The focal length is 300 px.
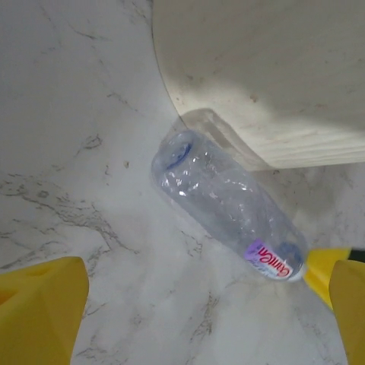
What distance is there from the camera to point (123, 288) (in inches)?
7.69

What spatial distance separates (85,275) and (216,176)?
0.123 m

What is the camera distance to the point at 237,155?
25.0 cm

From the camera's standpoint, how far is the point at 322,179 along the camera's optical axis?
17.23 inches

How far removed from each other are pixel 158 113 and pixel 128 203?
75 mm

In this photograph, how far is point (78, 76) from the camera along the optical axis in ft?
0.625

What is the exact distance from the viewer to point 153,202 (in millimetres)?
219

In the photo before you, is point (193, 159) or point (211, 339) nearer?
point (193, 159)

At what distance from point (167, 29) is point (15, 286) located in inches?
8.05

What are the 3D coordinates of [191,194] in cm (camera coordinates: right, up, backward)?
(0.6, -0.8, -21.0)

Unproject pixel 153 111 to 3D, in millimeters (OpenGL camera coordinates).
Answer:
(-21, 54, -229)

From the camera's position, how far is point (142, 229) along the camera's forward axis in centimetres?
21.0

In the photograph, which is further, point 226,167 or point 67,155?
point 226,167

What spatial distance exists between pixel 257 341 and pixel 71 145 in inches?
9.69

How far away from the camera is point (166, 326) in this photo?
214mm

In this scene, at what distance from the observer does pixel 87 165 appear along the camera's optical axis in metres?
0.188

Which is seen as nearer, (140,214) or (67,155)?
(67,155)
